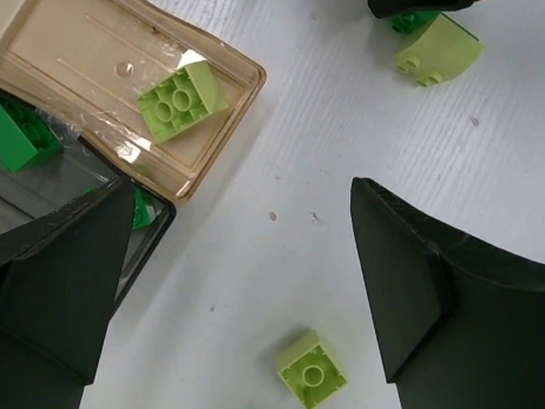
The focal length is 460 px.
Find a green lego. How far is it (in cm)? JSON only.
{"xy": [313, 375], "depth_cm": 27.4}
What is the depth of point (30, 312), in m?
0.085
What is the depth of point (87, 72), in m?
0.288
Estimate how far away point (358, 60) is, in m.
0.294
